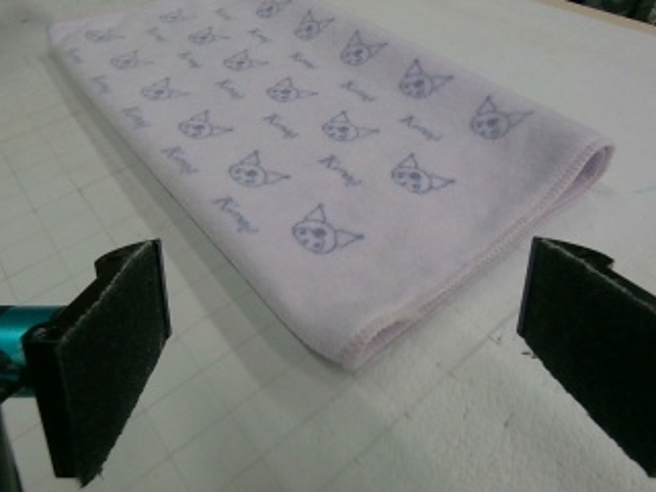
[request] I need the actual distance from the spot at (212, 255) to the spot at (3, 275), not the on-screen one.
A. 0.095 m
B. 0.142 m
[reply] A
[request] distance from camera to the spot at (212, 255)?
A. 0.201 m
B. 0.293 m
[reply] A
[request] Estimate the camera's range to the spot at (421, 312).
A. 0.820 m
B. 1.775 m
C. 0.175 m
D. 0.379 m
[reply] C
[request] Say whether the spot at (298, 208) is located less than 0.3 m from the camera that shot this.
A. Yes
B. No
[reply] A
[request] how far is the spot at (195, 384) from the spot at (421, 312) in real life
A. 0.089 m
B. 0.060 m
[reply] A
